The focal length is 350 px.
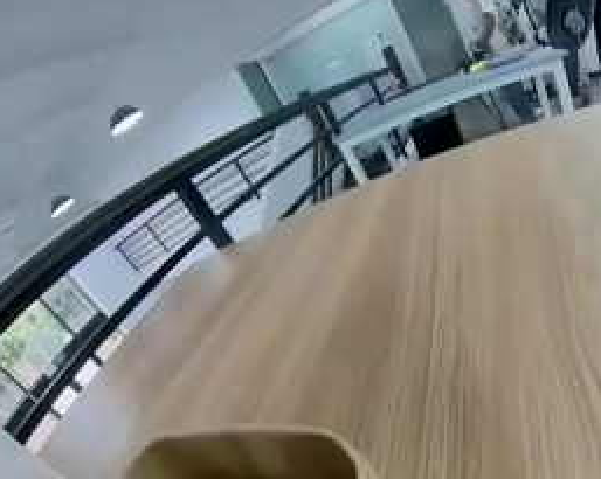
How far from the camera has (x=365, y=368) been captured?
218 mm

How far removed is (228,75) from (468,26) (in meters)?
3.648

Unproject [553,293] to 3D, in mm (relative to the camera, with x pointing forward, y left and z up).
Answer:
(176, -150, -26)

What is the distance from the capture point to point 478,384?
0.506 ft

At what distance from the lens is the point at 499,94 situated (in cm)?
316.4

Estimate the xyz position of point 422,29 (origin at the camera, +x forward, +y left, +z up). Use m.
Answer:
(5.223, -1.724, 3.416)

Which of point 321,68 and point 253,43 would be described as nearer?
point 253,43

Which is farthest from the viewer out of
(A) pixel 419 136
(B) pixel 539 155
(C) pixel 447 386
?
(A) pixel 419 136

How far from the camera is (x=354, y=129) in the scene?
1925 millimetres

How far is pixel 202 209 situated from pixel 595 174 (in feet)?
3.616

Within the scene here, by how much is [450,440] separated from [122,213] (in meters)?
0.976

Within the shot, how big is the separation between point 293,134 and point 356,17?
2.427 metres

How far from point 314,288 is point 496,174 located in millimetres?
247

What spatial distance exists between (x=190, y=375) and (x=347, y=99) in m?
5.711

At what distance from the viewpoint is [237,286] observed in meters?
0.536

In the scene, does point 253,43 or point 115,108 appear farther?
point 115,108

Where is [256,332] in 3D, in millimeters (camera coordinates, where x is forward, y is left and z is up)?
(363, 48, -95)

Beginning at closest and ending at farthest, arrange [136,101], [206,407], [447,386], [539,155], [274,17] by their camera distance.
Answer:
1. [447,386]
2. [206,407]
3. [539,155]
4. [274,17]
5. [136,101]

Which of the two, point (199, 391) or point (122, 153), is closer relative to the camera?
point (199, 391)

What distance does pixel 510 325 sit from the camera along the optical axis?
0.573 ft

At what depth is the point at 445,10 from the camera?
496.1 cm

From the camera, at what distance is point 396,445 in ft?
0.500

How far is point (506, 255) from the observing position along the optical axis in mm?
234
